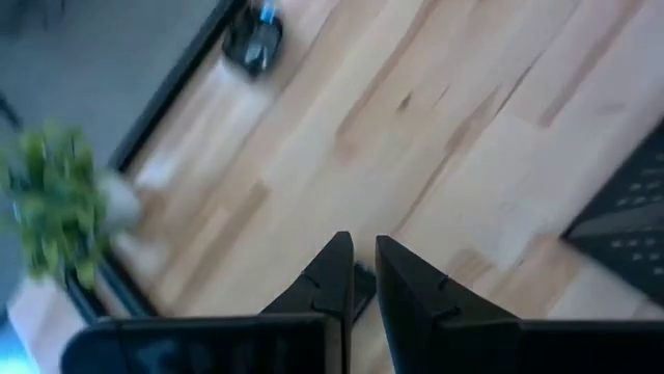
Could you work out how far sideways the hand has to go to line up with the plant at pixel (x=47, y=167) (mm)? No need to be exact. -> left by 317 mm
if the hand moves 200 mm straight ahead, does it still fall short of the plant -> yes
